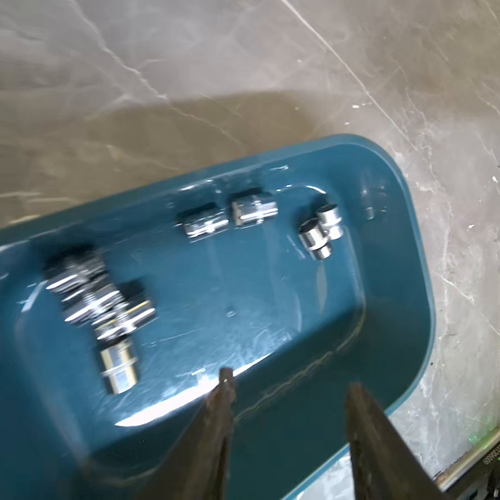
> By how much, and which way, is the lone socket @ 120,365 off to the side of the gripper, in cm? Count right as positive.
-9.1
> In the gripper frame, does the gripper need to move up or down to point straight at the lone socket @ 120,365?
down
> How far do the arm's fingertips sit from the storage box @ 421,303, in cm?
13.6
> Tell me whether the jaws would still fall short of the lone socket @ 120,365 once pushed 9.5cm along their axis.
no
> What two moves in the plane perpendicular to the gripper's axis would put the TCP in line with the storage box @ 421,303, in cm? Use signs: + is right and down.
(9.4, 3.4)
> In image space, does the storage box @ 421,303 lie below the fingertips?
no
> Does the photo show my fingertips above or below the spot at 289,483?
above
